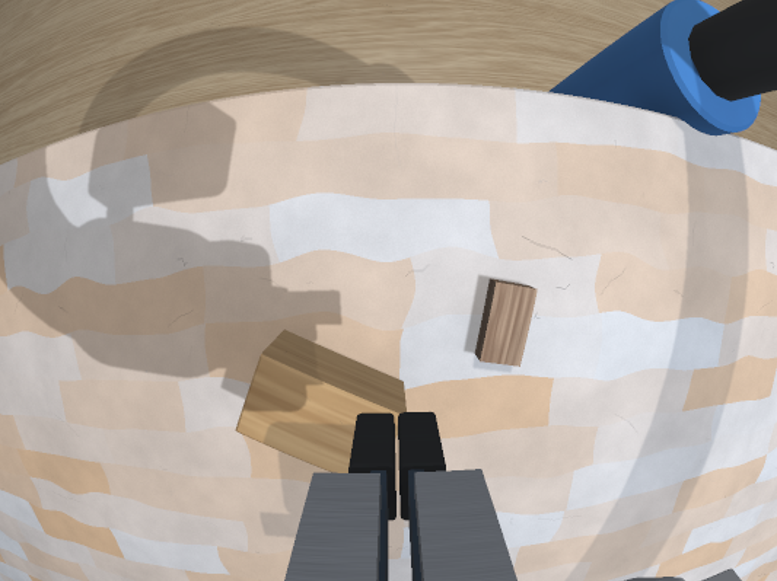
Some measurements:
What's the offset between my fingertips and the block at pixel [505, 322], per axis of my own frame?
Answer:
5.3 cm to the right / 1.1 cm up / 8.3 cm forward
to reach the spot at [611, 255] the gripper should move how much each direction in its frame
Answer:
11.8 cm to the right / 4.5 cm up / 9.8 cm forward
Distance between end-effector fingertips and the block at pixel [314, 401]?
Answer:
6.4 cm
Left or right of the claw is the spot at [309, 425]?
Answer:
left
